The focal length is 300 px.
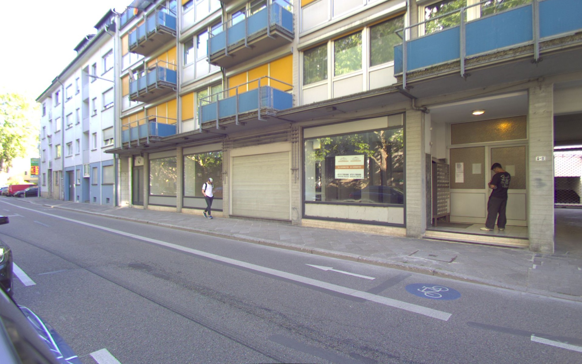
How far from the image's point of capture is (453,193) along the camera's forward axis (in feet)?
31.2

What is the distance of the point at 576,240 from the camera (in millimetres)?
6890

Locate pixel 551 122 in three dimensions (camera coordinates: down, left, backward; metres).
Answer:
(-1.15, -5.33, -6.09)

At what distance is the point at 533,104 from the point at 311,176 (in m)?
6.42

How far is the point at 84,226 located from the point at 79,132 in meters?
19.8

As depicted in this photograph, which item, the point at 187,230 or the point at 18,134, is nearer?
the point at 187,230

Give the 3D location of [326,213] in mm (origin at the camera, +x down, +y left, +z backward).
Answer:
(1028, -1300, -9769)

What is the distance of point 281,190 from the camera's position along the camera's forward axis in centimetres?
1111

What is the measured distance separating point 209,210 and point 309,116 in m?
6.31

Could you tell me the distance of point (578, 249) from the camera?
611cm

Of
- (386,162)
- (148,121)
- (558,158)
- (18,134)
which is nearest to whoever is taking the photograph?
(558,158)

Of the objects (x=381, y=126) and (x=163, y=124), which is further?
(x=163, y=124)

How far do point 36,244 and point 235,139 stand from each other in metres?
7.23

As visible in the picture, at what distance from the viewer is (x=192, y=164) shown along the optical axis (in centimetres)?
1618

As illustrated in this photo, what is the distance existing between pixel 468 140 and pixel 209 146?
34.1 feet

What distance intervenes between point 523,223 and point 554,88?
154 inches

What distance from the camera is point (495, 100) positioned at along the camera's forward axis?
7.20 meters

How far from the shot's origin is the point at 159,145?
1643 cm

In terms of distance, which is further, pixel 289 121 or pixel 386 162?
pixel 386 162

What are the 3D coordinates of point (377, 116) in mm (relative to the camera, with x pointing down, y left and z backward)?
(-1777, -2586, -8572)

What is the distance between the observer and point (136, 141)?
632 inches

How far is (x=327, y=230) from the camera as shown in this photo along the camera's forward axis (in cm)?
952

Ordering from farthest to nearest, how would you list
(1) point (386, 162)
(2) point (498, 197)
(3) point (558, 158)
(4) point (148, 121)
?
(4) point (148, 121) > (1) point (386, 162) > (2) point (498, 197) > (3) point (558, 158)
